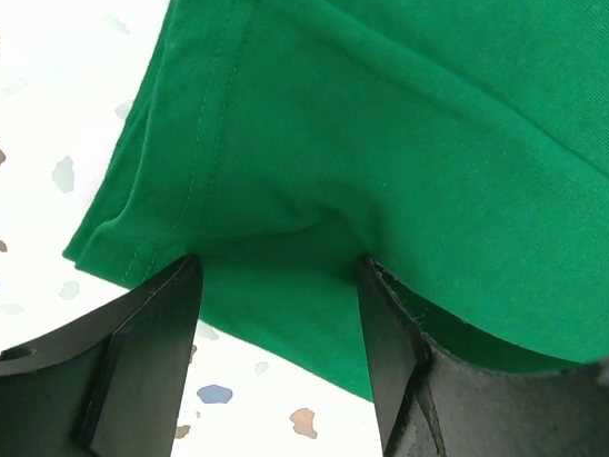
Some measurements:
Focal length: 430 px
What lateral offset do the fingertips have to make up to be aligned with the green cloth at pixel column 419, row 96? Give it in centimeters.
To line the gripper up with the green cloth at pixel column 419, row 96, it needs to move 4.3 centimeters right.
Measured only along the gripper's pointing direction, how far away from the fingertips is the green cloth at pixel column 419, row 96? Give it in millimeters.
Moving straight along its axis, the tool tip reaches the level of the green cloth at pixel column 419, row 96 after 26 millimeters.
